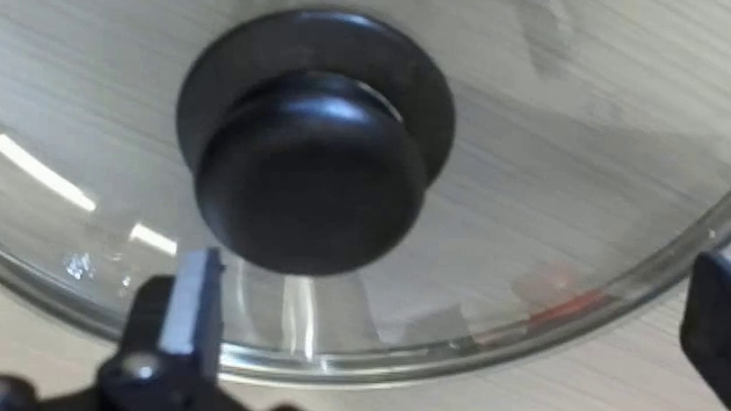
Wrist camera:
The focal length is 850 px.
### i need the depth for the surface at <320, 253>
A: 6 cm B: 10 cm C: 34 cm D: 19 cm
D

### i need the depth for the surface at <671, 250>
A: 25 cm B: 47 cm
A

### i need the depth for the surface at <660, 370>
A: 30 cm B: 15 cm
A

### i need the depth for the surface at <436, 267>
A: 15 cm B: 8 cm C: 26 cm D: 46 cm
C

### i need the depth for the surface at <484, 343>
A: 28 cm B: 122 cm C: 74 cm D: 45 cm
A

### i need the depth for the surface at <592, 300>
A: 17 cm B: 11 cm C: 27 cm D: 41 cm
C

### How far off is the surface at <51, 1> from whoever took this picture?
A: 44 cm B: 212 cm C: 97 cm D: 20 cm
D

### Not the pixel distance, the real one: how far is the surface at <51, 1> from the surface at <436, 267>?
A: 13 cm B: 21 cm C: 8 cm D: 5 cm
A

